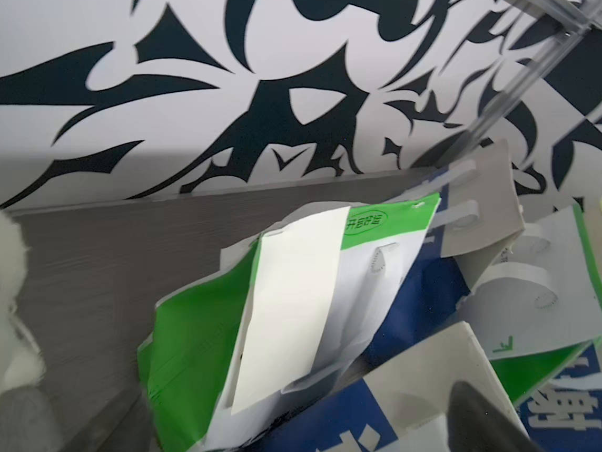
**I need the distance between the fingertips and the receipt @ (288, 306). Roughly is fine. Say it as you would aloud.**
Five inches

